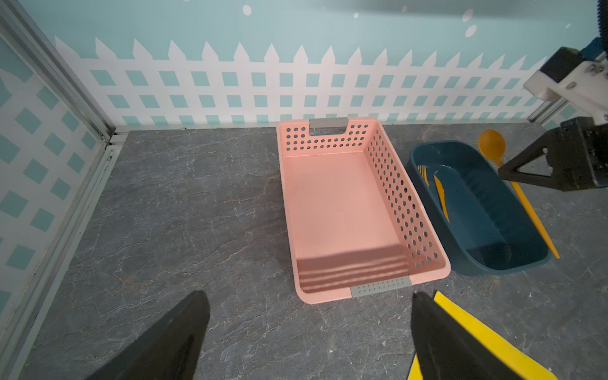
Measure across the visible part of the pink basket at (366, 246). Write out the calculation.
Actual span ≈ 29.8 cm
Edges: (349, 118), (375, 292)
Span in pixels = sqrt((375 - 349)^2 + (292 - 118)^2) = 176 px
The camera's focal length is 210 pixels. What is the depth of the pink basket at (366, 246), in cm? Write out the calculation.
Distance = focal length * actual span / span in pixels = 210 * 29.8 / 176 = 35.6 cm
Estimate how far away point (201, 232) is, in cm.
36.2
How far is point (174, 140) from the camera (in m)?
0.47
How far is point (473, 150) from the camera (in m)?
0.44
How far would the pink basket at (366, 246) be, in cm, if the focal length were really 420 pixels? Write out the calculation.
Distance = focal length * actual span / span in pixels = 420 * 29.8 / 176 = 71.1 cm
